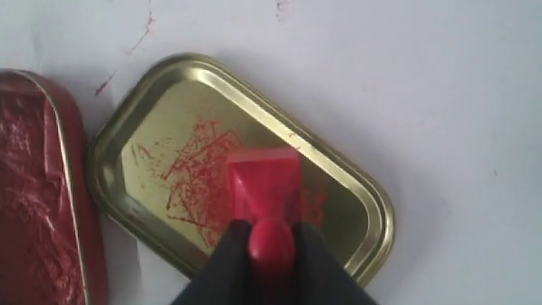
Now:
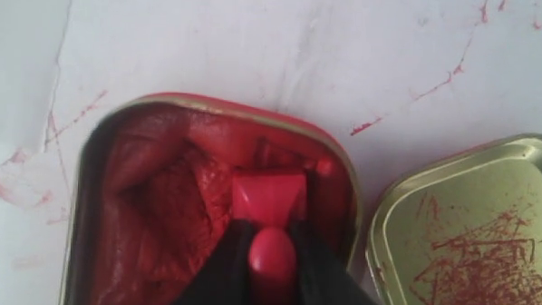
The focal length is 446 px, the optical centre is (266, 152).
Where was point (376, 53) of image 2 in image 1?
[88, 32]
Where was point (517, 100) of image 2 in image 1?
[203, 23]
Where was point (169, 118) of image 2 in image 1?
out of view
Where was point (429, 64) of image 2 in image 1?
[128, 25]
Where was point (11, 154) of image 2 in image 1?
out of view
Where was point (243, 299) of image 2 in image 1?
on the gripper
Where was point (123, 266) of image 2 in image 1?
out of view
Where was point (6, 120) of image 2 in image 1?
out of view
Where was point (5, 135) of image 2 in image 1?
out of view
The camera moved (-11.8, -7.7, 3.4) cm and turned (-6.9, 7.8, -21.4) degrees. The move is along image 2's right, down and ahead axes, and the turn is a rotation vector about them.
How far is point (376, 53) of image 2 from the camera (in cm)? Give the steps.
In image 1: (88, 32)
Lens distortion: small
With the camera's turn undone = (88, 32) rotated by (6.9, -7.8, 21.4) degrees = (78, -113)
Disparity in x = 78 - 376 = -298 px
Pixels from centre = 78 - 266 = -188 px
Depth = (focal length * move right - pixels from centre * move ahead) / disparity = (446 * (-11.8) - (-188) * 3.4) / (-298) = (-5262.8 - (-639.2)) / (-298) = -4623.6 / (-298) = 15.5 cm
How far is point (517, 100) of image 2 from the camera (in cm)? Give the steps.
In image 1: (203, 23)
Lens distortion: small
With the camera's turn undone = (203, 23) rotated by (6.9, -7.8, 21.4) degrees = (203, -67)
Disparity in x = 203 - 517 = -314 px
Pixels from centre = 203 - 266 = -63 px
Depth = (focal length * move right - pixels from centre * move ahead) / disparity = (446 * (-11.8) - (-63) * 3.4) / (-314) = (-5262.8 - (-214.2)) / (-314) = -5048.6 / (-314) = 16.1 cm
